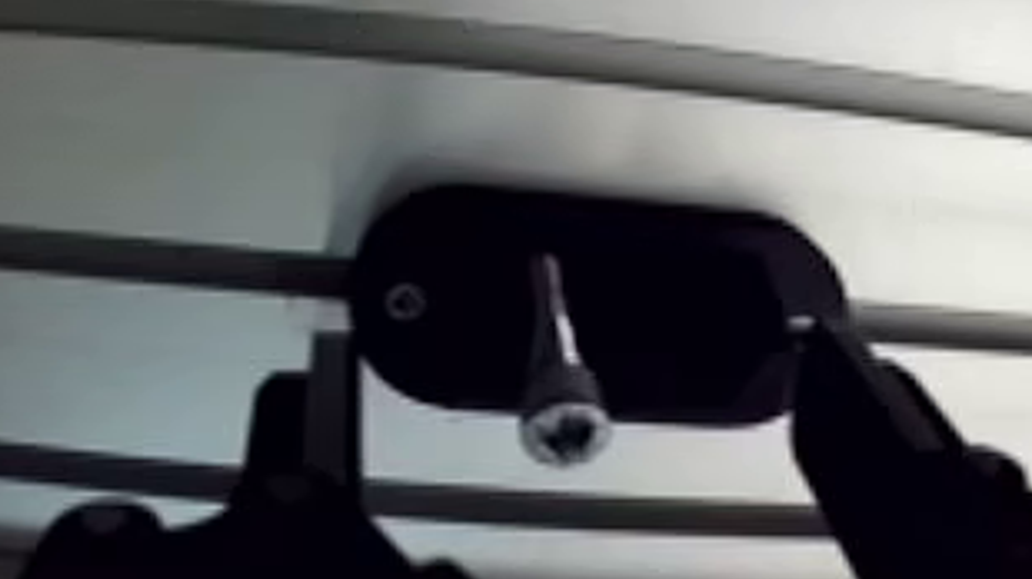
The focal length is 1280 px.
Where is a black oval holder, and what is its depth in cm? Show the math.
Position in the image: (590, 301)
Edge pixels: (343, 289), (788, 328)
Apparent size = √((788 - 343)² + (328 - 289)²) = 447 px
Physical size ≈ 9.0 cm
Distance = focal length × physical size / apparent size = 1280 × 9.0 / 447 = 25.8 cm
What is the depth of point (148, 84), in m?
0.250
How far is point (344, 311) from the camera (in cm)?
26.4
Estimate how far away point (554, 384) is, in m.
0.214
